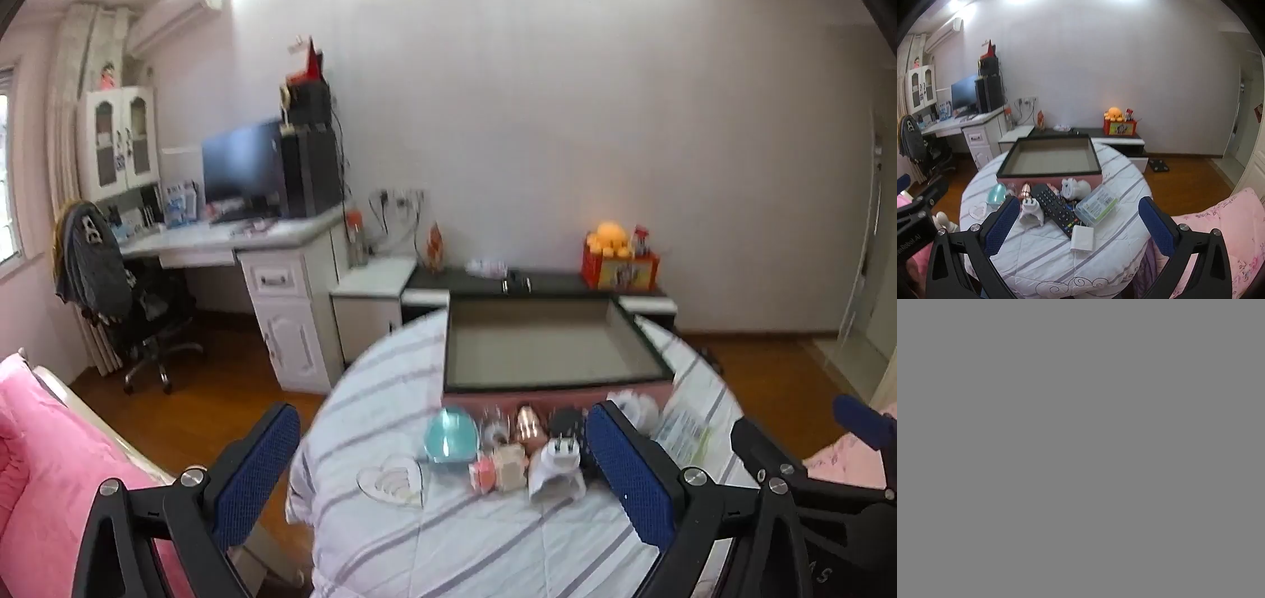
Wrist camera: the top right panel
The z-distance from the camera to the round counter @ (1058, 257) is 21.2 centimeters.
The open box @ (1050, 158) is at a depth of 49.2 centimeters.
In the real scene, the remote @ (1056, 208) and the round counter @ (1058, 257) are separated by 10.8 centimeters, point to point.
The camera sees the surface at (1075, 72) at a depth of 128.8 centimeters.
The estimated depth of the remote @ (1056, 208) from the camera is 28.9 centimeters.
The Euclidean distance from the open box @ (1050, 158) to the surface at (1075, 72) measures 119.9 centimeters.
Depth-wise, the surface at (1150, 145) exceeds the surface at (1085, 241) by 152.0 centimeters.
The camera is separated from the surface at (997, 146) by 126.7 centimeters.
